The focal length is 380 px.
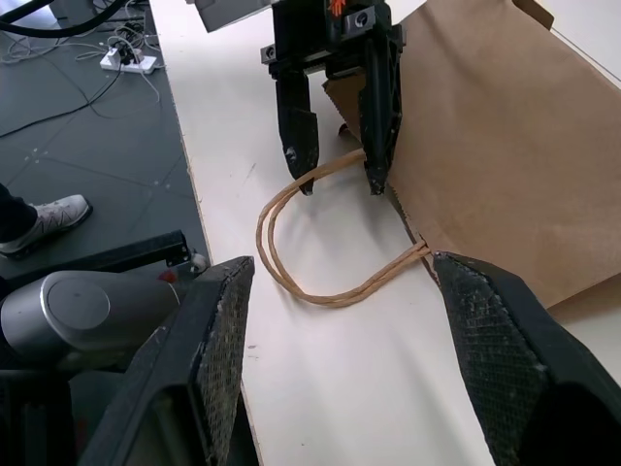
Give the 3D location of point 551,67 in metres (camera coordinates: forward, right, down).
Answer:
(0.197, 0.129, -0.086)

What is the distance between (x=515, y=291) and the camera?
0.07 metres

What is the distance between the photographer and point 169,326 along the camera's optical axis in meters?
0.07

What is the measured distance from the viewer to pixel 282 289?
21.5 centimetres

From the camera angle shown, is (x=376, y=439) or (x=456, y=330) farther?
(x=376, y=439)

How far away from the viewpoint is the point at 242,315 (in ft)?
0.29

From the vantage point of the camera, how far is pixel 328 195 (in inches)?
9.90

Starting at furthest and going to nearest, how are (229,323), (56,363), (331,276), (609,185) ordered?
(56,363), (331,276), (609,185), (229,323)

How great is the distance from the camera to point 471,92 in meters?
0.22

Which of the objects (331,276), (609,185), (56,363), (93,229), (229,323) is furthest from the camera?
(93,229)

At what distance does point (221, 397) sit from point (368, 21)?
173mm

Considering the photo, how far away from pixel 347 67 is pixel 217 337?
0.629ft

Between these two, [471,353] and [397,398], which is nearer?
[471,353]

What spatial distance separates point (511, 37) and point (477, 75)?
1.01 inches

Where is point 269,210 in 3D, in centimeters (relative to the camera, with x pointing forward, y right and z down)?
(22.8, -2.1, -1.3)

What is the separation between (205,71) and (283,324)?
0.25 meters

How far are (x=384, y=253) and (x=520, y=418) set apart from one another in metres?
0.17

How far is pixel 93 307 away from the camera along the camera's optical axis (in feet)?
1.09

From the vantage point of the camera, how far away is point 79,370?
337 millimetres

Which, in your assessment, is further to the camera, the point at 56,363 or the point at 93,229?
the point at 93,229

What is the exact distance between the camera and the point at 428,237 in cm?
22.1

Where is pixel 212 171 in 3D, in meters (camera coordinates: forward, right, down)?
(0.272, -0.065, -0.044)

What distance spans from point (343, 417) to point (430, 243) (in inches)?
4.16
